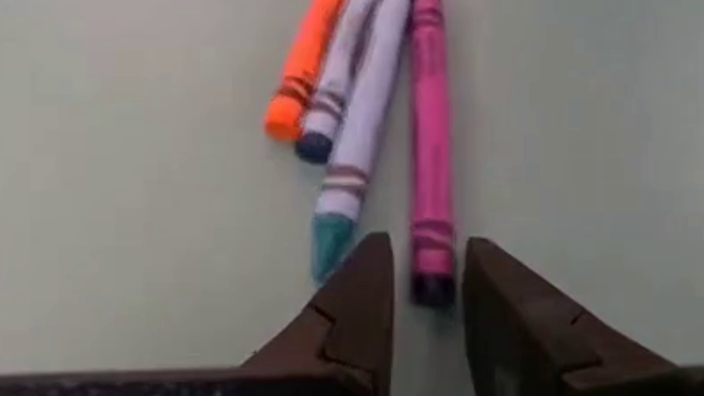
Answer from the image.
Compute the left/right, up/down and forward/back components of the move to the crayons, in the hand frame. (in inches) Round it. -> left: 1; up: 1; forward: 1
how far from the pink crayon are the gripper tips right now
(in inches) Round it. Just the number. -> 1
